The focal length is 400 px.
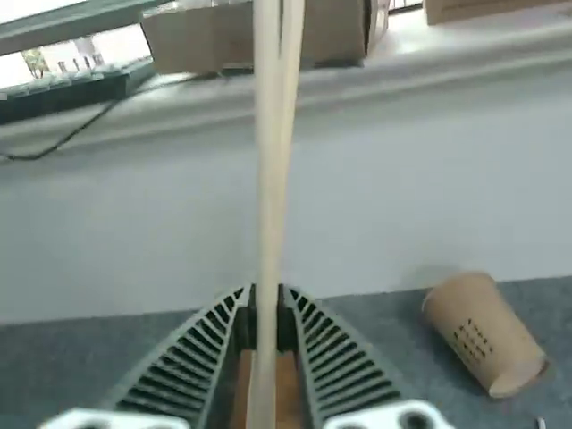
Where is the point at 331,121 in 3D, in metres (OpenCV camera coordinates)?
(0.030, -0.083, 0.360)

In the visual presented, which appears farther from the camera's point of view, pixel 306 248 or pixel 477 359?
pixel 306 248

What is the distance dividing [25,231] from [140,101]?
0.836ft

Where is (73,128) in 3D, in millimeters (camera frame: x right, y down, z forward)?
(-211, -82, 382)

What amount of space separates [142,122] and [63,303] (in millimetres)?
315

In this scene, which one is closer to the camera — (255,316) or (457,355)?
(255,316)

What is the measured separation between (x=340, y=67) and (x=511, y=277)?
0.278 metres

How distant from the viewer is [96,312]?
54.1 cm

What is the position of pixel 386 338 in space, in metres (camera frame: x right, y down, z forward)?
(0.089, 0.124, 0.405)

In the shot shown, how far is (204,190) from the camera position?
1.371 ft

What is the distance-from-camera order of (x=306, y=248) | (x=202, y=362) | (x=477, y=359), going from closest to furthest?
(x=202, y=362)
(x=477, y=359)
(x=306, y=248)

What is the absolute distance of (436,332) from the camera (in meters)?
0.397

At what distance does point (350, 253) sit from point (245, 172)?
140mm

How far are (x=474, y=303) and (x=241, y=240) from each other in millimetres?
239

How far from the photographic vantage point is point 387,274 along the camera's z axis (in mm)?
436

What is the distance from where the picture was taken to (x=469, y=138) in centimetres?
35.1

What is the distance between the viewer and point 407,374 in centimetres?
36.7

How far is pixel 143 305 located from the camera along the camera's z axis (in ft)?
1.704

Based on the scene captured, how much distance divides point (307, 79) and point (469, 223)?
0.210 m

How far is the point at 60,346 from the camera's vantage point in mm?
507

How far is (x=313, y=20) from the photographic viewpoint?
0.993 feet

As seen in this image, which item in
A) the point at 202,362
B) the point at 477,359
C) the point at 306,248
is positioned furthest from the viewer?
the point at 306,248

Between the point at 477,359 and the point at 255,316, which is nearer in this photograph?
the point at 255,316
